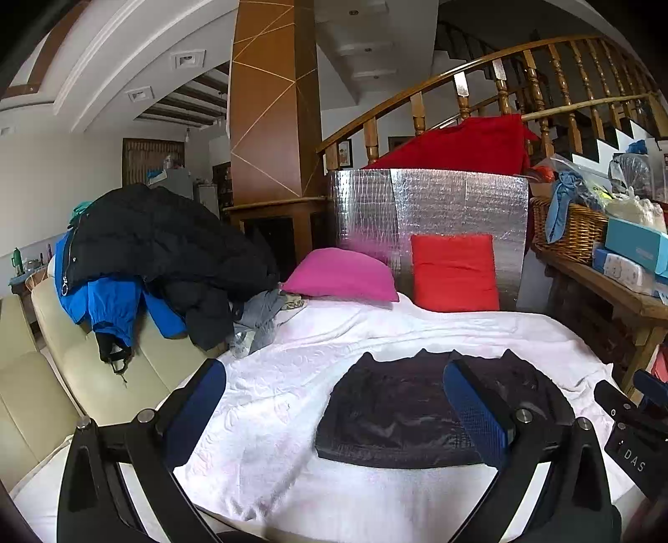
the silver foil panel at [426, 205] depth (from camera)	1114 millimeters
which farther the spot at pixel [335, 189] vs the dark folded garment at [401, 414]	The spot at pixel [335, 189]
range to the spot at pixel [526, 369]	458 millimeters
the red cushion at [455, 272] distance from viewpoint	1030 millimeters
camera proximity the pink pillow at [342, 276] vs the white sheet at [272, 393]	The white sheet
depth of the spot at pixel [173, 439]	62 millimeters
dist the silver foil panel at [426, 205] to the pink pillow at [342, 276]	589 millimeters
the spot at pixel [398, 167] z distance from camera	1097 millimeters
